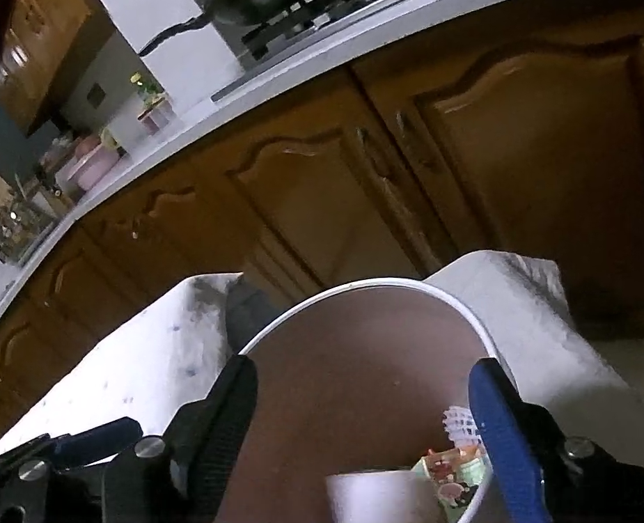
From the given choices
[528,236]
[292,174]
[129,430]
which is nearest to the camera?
[129,430]

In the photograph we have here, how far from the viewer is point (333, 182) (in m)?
0.76

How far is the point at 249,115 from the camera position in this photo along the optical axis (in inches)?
28.44

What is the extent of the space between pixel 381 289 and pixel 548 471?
19.7 cm

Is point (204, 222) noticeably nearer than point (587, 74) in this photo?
No

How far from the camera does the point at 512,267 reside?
54.5 cm

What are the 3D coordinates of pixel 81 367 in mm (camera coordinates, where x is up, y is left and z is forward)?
(-155, 355, 546)

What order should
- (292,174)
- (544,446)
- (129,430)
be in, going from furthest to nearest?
(292,174)
(129,430)
(544,446)

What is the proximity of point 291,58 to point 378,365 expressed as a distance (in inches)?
19.93

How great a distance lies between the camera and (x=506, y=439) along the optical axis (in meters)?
0.09

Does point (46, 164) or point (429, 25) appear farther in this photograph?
point (46, 164)

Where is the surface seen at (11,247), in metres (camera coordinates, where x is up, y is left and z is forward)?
(0.053, 1.432, 1.588)

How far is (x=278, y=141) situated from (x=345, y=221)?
0.20 m

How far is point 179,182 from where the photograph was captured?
98.3 cm

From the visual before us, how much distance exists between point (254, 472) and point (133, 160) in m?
1.13

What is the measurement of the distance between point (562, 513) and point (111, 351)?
0.55 m

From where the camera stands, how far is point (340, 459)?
330mm

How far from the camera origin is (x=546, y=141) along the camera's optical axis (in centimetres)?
51.2

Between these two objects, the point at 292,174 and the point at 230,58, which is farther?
the point at 230,58

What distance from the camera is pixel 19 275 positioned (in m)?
1.36

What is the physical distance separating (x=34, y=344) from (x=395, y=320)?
61.93 inches

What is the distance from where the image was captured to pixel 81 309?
1480 millimetres

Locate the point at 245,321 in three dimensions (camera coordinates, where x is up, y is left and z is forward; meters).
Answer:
(-0.076, 0.097, 0.534)
